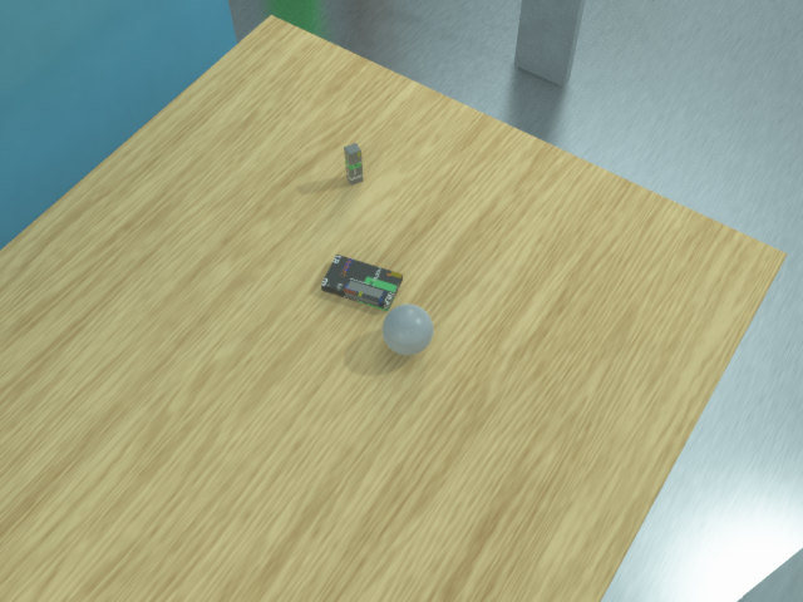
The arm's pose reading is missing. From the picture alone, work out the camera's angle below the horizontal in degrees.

57

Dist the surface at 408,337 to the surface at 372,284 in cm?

9

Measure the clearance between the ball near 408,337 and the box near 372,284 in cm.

2

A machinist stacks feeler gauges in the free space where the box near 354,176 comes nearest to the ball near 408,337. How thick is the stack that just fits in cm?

19

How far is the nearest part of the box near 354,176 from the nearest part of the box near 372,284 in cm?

10

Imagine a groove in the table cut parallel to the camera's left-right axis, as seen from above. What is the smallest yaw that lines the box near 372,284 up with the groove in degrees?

21

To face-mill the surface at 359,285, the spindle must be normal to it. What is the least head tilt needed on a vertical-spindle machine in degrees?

0

